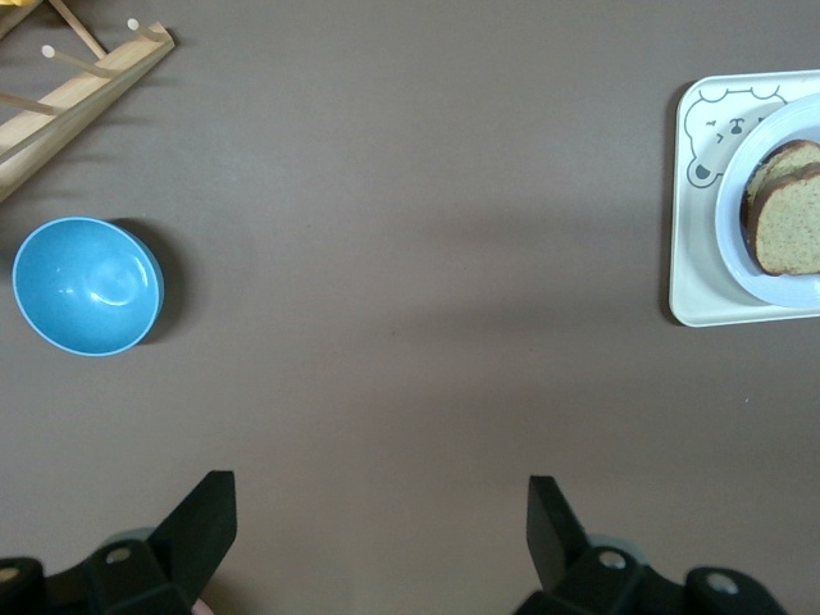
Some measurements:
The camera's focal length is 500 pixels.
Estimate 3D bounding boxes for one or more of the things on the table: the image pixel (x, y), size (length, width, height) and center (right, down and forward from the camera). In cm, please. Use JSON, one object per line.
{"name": "blue bowl", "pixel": [87, 286], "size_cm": [12.9, 12.8, 5.1], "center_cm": [-31.4, -2.2, 50.0]}

